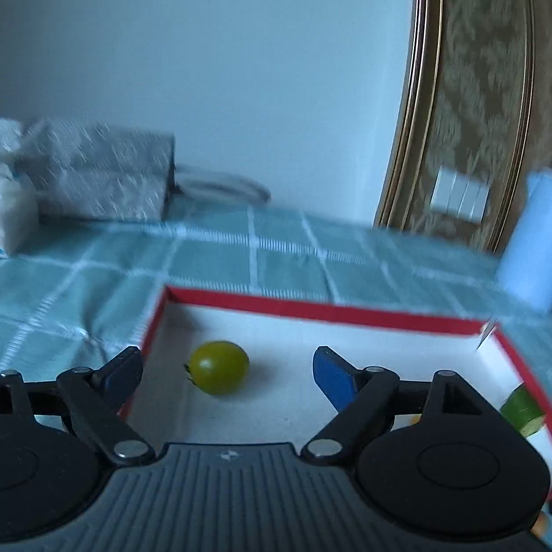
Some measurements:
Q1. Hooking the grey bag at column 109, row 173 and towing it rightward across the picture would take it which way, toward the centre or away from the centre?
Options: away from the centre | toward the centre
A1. toward the centre

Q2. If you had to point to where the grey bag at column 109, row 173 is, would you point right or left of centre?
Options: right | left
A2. left

